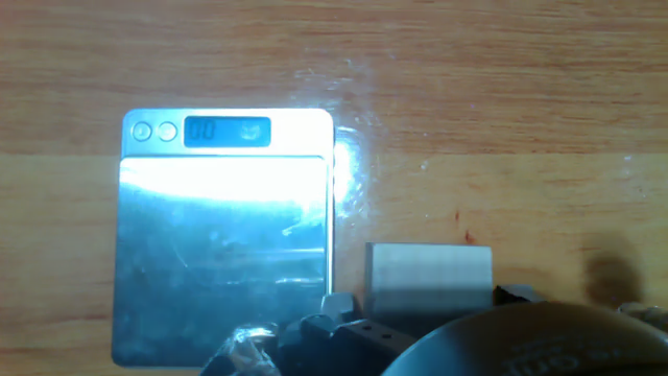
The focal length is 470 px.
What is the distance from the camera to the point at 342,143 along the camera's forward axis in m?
0.28

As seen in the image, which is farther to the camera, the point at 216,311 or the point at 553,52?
the point at 553,52

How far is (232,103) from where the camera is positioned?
285 millimetres

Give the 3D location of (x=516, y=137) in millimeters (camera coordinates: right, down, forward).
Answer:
(105, -32, 283)

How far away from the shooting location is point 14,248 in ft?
0.93

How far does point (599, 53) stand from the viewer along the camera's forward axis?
0.28m

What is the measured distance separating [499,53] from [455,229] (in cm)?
10.9

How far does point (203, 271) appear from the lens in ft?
0.87

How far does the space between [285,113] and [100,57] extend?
119 mm

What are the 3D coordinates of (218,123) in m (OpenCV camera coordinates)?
(-0.071, -0.039, 0.276)

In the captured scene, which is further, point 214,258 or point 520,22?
point 520,22

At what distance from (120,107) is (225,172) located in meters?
0.08

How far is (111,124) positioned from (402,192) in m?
0.18

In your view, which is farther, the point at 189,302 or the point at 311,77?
the point at 311,77

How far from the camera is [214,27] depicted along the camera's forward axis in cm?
28.9

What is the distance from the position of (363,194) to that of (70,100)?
0.611 feet

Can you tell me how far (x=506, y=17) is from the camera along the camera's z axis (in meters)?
0.29

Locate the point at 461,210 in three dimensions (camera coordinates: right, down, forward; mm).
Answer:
(72, 11, 281)

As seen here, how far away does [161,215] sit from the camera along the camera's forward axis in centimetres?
26.9

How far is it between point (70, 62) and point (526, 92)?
0.906 feet

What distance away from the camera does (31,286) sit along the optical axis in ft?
0.92
